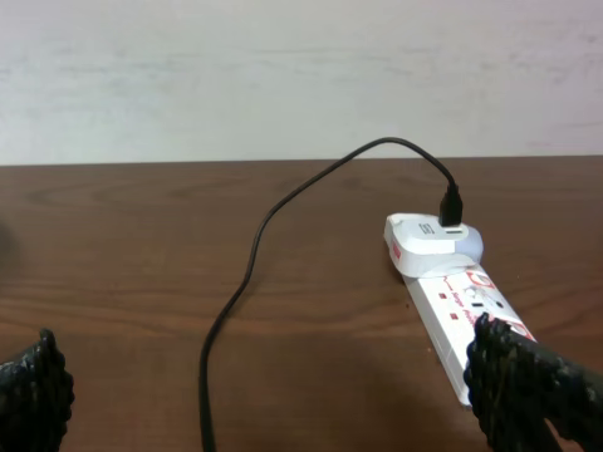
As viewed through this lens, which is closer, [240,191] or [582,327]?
[582,327]

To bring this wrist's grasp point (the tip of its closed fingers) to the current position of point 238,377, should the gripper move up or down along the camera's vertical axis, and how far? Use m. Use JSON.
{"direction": "down", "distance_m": 0.073}

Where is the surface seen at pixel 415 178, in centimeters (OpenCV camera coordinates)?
(15.1, -6.4, 57.0)

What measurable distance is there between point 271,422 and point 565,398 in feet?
0.724

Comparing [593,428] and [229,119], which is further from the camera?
[229,119]

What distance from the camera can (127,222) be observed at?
0.457 metres

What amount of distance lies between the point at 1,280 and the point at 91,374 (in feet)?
0.551

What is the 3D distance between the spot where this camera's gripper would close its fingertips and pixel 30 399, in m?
0.048

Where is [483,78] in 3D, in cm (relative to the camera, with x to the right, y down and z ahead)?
(24.5, -20.1, 58.1)

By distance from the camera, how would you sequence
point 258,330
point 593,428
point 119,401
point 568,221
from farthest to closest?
point 568,221 → point 258,330 → point 119,401 → point 593,428

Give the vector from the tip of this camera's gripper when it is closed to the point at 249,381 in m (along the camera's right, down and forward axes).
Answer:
(-0.026, 0.075, 0.190)

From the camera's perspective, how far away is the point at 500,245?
440 millimetres

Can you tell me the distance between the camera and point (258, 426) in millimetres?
256

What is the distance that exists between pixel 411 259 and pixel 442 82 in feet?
1.126

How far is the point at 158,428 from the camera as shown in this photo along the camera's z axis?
250 mm

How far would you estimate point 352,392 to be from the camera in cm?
28.1

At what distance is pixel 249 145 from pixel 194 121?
8.8 cm

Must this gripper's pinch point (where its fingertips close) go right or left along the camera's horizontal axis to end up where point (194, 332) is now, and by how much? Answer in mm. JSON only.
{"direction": "left", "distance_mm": 76}

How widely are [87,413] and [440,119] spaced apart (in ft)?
1.844

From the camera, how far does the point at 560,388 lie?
72 mm

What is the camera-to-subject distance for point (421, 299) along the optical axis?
341 millimetres

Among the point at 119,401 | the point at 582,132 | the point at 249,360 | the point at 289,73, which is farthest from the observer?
the point at 582,132

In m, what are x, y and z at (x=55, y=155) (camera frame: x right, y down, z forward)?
(-0.376, -0.109, 0.585)

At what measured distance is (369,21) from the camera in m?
0.529

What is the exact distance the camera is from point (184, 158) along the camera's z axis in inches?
23.85

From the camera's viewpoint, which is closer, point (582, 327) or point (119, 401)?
point (119, 401)

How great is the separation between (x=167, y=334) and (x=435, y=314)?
206 millimetres
